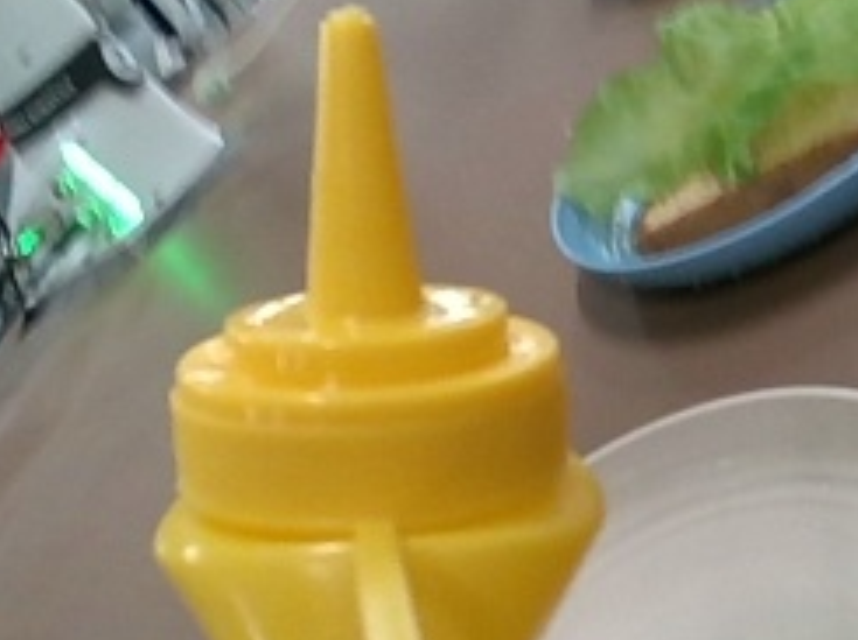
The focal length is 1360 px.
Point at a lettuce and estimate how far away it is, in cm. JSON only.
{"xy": [677, 117], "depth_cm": 52.6}
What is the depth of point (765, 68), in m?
0.505
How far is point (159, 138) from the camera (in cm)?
115.1
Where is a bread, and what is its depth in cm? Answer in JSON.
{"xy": [698, 204], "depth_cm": 49.6}
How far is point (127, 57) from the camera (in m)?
1.147
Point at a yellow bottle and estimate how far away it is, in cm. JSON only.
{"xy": [390, 508], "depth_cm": 12.5}
